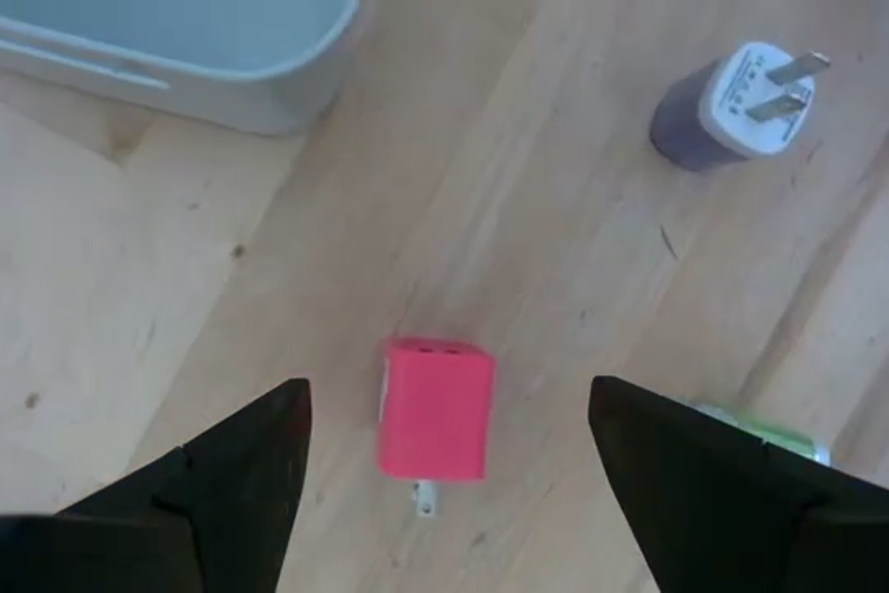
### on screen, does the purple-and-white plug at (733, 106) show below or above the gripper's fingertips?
The purple-and-white plug at (733, 106) appears above the gripper's fingertips in the photo.

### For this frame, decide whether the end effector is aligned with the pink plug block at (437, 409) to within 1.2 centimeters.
No

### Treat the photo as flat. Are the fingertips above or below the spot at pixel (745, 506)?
In the photo, the fingertips are above the spot at pixel (745, 506).

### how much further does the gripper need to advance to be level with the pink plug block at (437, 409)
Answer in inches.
Still 1.7 inches.

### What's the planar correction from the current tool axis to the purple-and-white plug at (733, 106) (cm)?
The gripper should go 9.1 centimeters right and 5.7 centimeters up.

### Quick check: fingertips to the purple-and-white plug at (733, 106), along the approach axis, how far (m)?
It's 0.074 meters.

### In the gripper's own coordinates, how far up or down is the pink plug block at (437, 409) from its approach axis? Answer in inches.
For the arm to point straight at the pink plug block at (437, 409), its up/down shift in the end effector's frame is 1.1 inches down.

